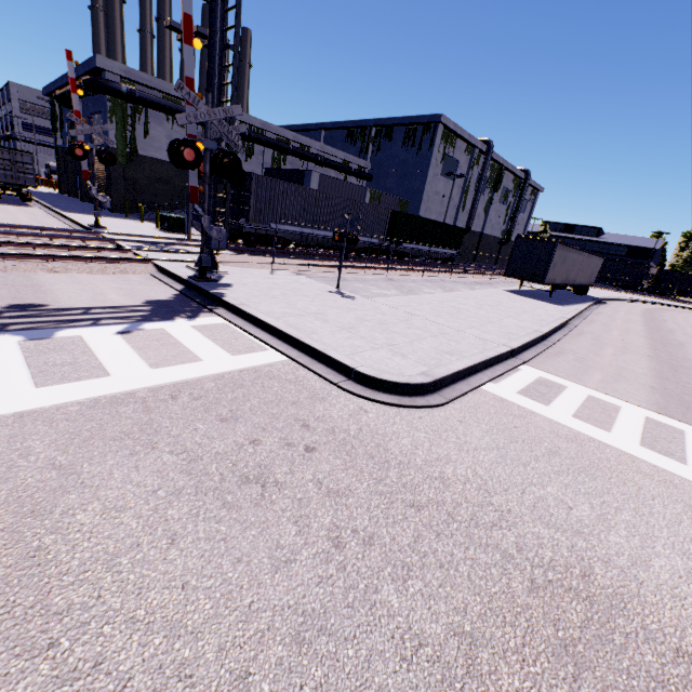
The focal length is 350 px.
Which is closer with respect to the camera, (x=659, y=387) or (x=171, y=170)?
(x=659, y=387)

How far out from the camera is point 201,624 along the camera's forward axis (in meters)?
2.34

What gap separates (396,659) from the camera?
2346mm

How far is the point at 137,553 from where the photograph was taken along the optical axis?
2.72 meters

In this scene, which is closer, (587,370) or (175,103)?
(587,370)

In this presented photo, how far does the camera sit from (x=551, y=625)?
2.74 m

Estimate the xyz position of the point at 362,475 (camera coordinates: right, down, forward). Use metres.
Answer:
(0.19, 1.50, 4.02)

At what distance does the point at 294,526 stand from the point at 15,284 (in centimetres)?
947

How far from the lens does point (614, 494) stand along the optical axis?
177 inches

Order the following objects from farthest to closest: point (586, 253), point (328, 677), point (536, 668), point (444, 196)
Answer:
point (444, 196), point (586, 253), point (536, 668), point (328, 677)

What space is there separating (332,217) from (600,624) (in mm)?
23501

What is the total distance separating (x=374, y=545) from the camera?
3.16 m

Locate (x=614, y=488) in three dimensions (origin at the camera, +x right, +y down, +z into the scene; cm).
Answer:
(361, 191, 464)

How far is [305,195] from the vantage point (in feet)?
69.8

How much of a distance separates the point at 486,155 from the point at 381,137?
1474 cm

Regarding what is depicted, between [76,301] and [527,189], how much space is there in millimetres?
75345

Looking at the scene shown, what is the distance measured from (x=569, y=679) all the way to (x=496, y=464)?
8.01 ft

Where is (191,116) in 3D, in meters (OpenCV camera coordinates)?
(-4.03, -6.01, 9.05)

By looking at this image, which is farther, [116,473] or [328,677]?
[116,473]

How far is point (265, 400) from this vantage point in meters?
5.22

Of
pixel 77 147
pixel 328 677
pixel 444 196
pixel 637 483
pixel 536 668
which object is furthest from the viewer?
pixel 444 196

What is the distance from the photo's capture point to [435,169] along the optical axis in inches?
1678

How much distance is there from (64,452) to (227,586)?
2.35 meters
